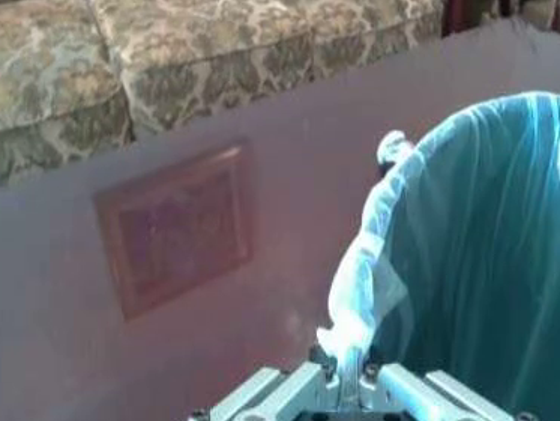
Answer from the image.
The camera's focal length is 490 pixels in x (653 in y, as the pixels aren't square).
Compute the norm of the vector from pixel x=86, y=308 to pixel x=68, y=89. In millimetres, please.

687 millimeters

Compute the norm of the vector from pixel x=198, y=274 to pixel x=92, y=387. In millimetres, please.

186 millimeters

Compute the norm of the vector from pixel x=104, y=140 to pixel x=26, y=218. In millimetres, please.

458 millimeters

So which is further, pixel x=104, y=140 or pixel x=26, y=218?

pixel x=104, y=140

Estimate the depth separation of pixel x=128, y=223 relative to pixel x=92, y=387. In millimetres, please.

210 millimeters

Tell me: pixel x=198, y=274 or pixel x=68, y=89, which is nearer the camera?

pixel x=198, y=274

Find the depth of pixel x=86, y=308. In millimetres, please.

701 millimeters

